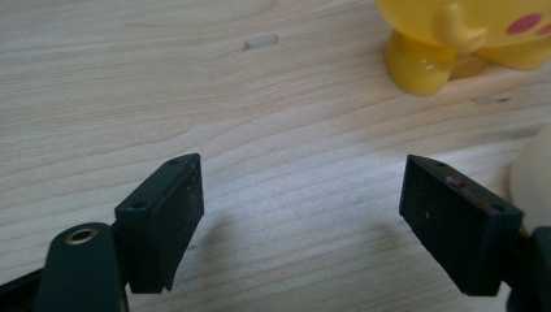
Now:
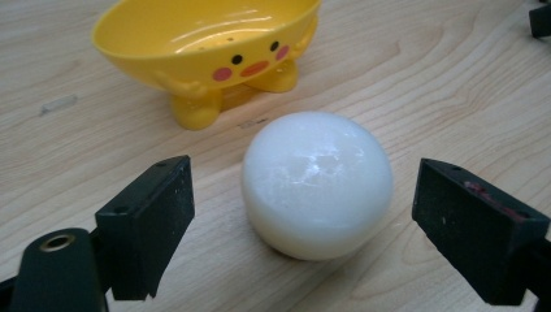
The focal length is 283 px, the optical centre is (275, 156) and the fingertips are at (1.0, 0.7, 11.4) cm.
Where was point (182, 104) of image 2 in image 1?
[415, 61]
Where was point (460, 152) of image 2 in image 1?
out of view
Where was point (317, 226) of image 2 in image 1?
out of view
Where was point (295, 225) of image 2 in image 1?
out of view
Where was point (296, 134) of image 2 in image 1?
out of view
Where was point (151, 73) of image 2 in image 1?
[438, 8]
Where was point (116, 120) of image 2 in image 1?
[323, 67]
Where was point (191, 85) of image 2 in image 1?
[475, 33]
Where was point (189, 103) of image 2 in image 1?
[424, 61]
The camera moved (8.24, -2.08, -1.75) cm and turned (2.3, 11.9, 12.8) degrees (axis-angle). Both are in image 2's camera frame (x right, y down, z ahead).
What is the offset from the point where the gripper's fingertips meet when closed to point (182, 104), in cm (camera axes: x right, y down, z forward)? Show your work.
Same point in image 1: (415, 61)
Lens distortion: small
Without the rotation = (415, 61) rotated by (-2.3, -11.9, -12.8) degrees = (326, 59)
Shift in x = 326 − 182 = 144 px
Pixels from centre = 326 − 275 = 51 px
Depth = (focal length × move right − pixels from centre × move ahead) ÷ shift = (283 × 8.24 − 51 × (-1.75)) ÷ 144 = (2331.92 − (-89.25)) ÷ 144 = 2421.17 ÷ 144 = 16.8 cm
Right of the camera = (x − centre x) × depth ÷ focal length = (182 − 275) × 16.8 ÷ 283 = -5.5 cm
Down from the camera = (y − centre y) × depth ÷ focal length = (104 − 156) × 16.8 ÷ 283 = -3.1 cm
From the fingertips = (right, down, depth) − fingertips = (-5.5, -3.1, 16.8) − (1.0, 0.7, 11.4) = (-6.5, -3.8, 5.4) cm
Would the fingertips close on that exact spot? no
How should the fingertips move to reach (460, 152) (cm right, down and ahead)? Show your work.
Same point in image 1: out of view, so can't triangulate
Depth ≈ 16.8 cm
Right of the camera = (x − centre x) × depth ÷ focal length = (460 − 275) × 16.8 ÷ 283 = 11.0 cm
Down from the camera = (y − centre y) × depth ÷ focal length = (152 − 156) × 16.8 ÷ 283 = -0.2 cm
From the fingertips = (right, down, depth) − fingertips = (11.0, -0.2, 16.8) − (1.0, 0.7, 11.4) = (10.0, -0.9, 5.4) cm
Would the fingertips close on that exact spot? no
